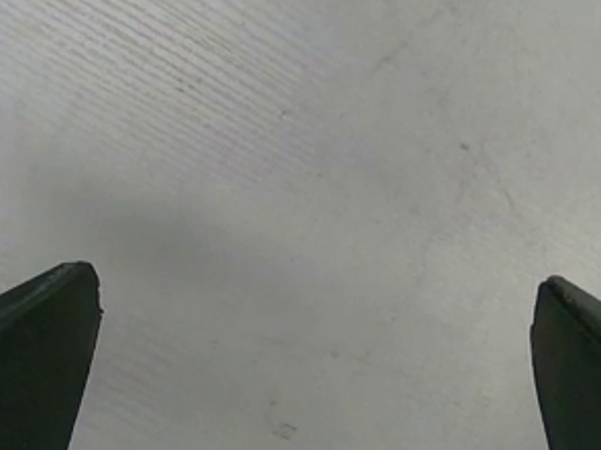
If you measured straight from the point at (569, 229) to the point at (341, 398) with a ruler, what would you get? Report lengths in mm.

119

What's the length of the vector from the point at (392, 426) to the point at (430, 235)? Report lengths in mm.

78

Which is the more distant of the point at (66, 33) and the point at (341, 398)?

point at (341, 398)

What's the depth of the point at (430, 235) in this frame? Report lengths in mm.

316

